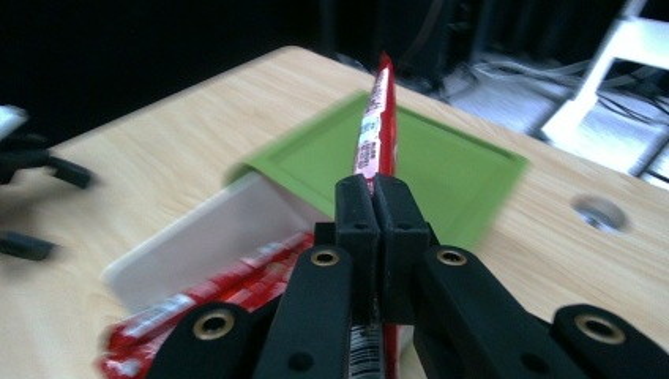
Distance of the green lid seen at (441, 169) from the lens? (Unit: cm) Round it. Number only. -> 22
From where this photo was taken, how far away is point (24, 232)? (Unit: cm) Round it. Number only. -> 34
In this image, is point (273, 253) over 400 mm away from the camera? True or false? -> False.
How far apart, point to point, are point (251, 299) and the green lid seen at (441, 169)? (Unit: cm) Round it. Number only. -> 14
